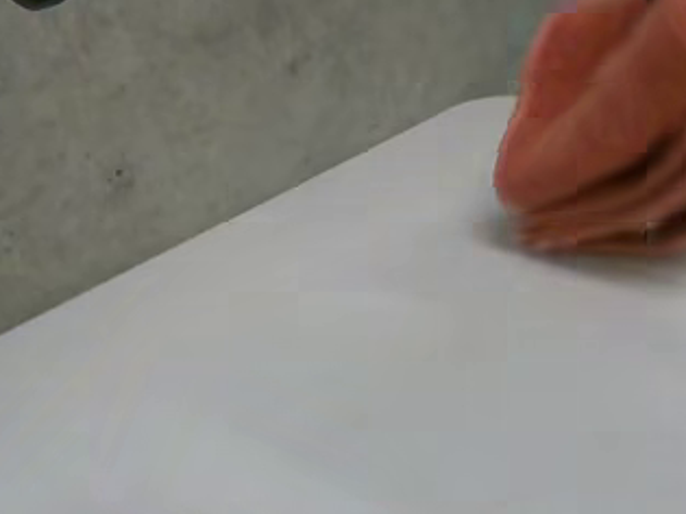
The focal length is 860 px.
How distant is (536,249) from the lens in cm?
54.4

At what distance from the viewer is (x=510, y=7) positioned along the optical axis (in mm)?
992

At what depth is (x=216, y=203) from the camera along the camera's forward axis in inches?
29.79

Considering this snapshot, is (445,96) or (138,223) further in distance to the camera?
(445,96)

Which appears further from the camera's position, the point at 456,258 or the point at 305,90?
the point at 305,90

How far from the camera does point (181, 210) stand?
734 millimetres

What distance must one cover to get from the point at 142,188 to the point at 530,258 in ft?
1.098

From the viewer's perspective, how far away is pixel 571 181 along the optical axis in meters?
0.504

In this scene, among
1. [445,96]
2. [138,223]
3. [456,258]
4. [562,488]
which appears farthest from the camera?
[445,96]

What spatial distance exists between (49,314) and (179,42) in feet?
0.801

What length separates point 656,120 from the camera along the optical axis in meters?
0.456

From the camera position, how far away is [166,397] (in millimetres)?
485

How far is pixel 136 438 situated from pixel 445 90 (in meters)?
0.600

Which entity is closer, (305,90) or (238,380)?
(238,380)

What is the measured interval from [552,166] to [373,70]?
38.8cm

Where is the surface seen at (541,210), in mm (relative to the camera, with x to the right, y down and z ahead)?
(125, -30, 533)

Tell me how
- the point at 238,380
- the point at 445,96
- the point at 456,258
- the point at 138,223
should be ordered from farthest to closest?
the point at 445,96
the point at 138,223
the point at 456,258
the point at 238,380

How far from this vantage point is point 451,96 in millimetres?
944

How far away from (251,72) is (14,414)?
0.374 metres

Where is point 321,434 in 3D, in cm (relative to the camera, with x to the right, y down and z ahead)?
(-1.0, 8.3, 41.2)

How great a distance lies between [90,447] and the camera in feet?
1.486

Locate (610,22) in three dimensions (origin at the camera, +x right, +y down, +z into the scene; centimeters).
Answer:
(16.7, -14.6, 51.9)
